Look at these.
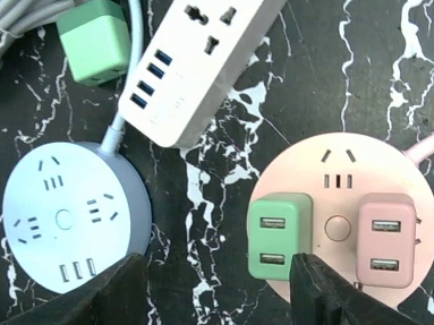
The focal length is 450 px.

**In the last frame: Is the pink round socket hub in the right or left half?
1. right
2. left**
1. right

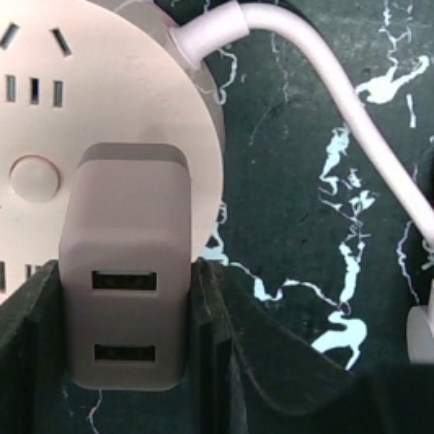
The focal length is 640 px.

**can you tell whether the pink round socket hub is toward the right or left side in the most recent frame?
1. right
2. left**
2. left

